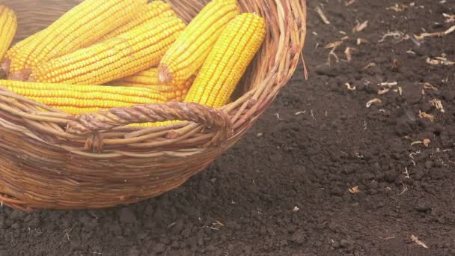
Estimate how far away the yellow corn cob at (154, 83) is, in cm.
300.0
